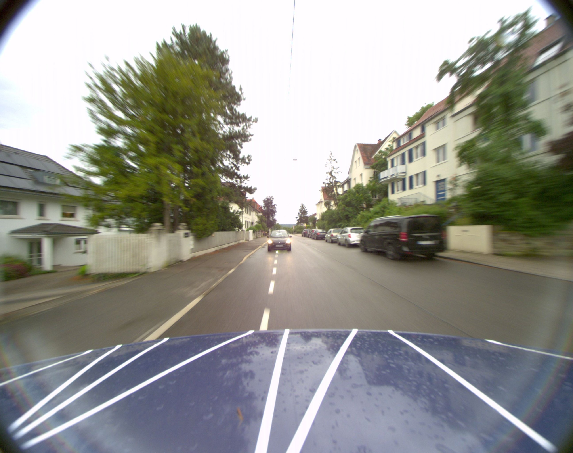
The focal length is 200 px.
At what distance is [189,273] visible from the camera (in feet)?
24.7

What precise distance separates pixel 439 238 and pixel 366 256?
3308 millimetres

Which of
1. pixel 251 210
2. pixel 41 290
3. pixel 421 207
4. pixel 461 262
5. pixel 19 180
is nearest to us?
pixel 461 262

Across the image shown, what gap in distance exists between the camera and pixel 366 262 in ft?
29.1

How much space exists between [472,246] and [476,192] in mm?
2456

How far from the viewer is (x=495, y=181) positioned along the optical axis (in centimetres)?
857

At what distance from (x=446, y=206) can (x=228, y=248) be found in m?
16.9

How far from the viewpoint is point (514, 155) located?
10298 millimetres

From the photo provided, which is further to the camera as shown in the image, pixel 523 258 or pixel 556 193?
pixel 556 193

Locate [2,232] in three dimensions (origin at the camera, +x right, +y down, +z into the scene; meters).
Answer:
(-19.98, 0.29, 14.11)

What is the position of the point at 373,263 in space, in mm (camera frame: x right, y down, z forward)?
(3762, 1495, 8790)

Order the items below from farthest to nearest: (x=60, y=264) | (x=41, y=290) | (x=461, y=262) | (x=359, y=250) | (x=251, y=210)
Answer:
1. (x=251, y=210)
2. (x=60, y=264)
3. (x=359, y=250)
4. (x=41, y=290)
5. (x=461, y=262)

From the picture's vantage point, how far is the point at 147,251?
6.79m

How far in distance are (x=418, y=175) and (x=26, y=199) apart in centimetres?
3455

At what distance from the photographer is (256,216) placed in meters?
60.1

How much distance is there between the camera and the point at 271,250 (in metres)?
13.8

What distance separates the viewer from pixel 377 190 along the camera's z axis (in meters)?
33.1

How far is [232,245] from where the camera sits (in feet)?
58.3

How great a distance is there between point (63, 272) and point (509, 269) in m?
25.1

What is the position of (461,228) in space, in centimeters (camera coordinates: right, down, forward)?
(847, -3, 982)

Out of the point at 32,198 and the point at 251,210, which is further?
the point at 251,210

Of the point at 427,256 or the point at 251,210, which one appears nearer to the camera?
the point at 427,256

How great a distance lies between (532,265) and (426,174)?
16.0 meters
